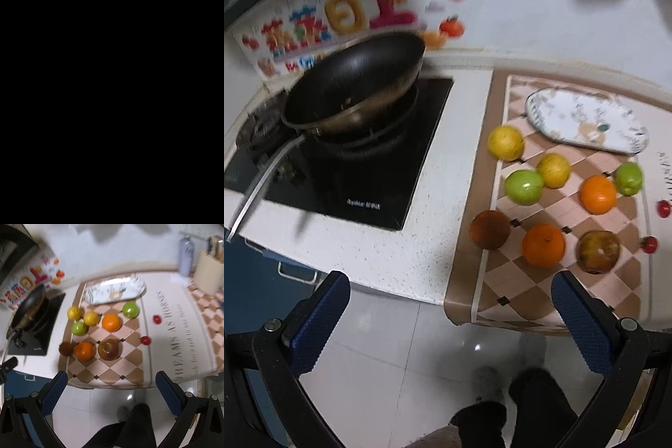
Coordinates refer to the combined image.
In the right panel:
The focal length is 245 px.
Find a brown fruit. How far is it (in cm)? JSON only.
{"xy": [490, 229], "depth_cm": 32.5}
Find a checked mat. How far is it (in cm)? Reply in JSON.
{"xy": [512, 289], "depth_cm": 32.3}
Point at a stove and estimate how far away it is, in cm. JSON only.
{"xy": [368, 185], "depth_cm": 43.2}
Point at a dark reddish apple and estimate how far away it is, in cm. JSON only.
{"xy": [598, 251], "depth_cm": 28.0}
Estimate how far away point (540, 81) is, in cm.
52.5
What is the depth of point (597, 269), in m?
0.286
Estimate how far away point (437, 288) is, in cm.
33.8
